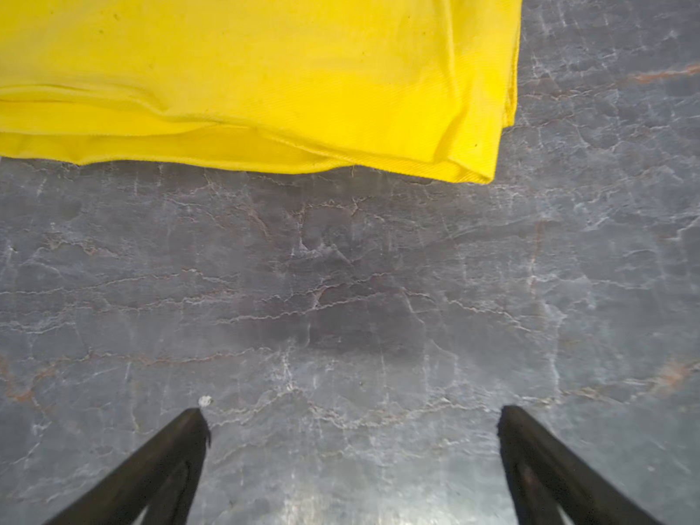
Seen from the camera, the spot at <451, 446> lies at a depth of 0.160 m.
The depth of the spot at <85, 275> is 0.177 m.
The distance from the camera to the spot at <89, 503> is 0.060 m.
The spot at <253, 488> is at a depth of 0.159 m.
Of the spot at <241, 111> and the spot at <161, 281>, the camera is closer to the spot at <241, 111>.
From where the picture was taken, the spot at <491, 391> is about 0.163 m away.
